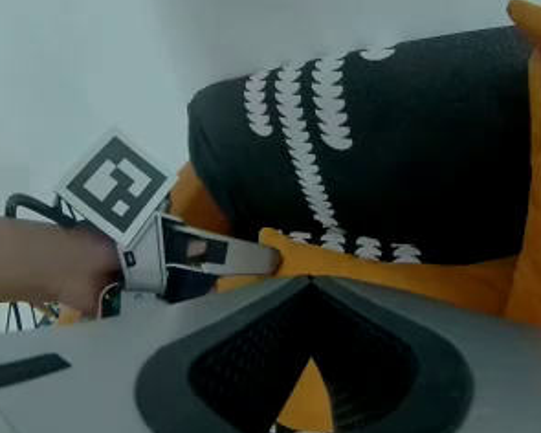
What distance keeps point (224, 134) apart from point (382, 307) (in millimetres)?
421

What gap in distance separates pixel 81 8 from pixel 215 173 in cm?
55.9

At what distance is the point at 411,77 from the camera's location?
0.231 metres

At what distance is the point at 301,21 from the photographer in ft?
0.915

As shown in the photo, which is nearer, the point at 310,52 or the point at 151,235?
the point at 151,235

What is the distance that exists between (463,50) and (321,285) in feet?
0.837

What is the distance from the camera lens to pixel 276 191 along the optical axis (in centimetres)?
45.7

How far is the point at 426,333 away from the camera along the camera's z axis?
6.8cm

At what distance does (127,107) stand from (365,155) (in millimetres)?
669

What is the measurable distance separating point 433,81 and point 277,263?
24.0 centimetres

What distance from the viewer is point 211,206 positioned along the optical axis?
0.556 metres

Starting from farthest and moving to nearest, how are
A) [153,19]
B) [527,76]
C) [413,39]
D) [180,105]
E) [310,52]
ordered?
[180,105]
[153,19]
[310,52]
[413,39]
[527,76]

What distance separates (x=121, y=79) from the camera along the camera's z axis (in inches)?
24.13

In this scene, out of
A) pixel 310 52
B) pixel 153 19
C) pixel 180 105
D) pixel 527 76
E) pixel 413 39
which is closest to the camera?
pixel 527 76

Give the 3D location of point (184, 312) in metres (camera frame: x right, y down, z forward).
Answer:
(-0.027, 0.030, 0.088)

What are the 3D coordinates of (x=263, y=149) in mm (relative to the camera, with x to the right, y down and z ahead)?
(-13, -102, 422)

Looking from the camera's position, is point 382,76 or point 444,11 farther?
point 382,76

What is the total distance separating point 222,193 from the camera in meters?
0.528

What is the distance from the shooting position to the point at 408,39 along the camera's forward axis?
0.744 feet

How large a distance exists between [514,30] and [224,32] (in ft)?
1.244

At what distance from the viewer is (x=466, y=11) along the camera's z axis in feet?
0.558

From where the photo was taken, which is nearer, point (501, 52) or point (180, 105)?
point (501, 52)

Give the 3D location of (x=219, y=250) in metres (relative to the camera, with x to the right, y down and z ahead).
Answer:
(-0.044, 0.029, 0.246)
